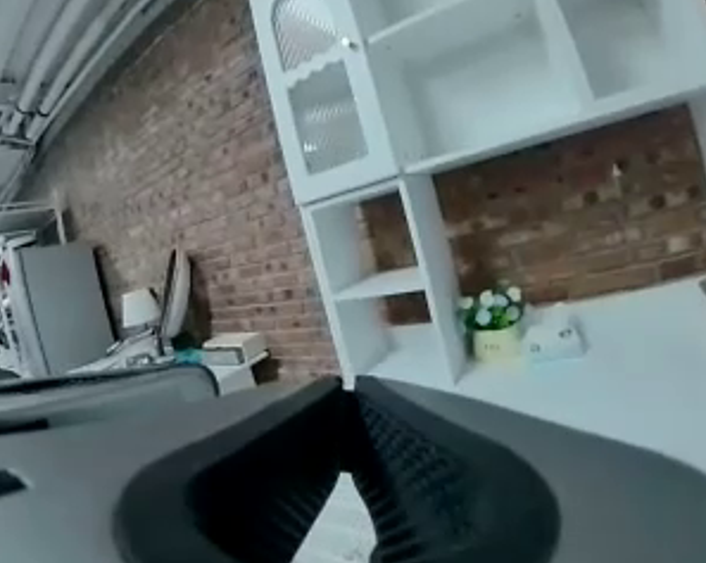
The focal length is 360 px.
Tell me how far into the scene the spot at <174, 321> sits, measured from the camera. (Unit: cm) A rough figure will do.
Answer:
154
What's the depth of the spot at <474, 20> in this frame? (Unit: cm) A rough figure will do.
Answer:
67
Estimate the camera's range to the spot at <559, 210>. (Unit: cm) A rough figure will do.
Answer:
88
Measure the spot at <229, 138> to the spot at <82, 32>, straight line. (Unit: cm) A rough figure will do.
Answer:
119
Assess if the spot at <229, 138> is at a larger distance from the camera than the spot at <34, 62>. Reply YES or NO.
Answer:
NO
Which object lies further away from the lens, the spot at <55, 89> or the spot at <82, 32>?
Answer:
spot at <55, 89>
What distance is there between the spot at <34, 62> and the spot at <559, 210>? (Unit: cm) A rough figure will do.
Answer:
320
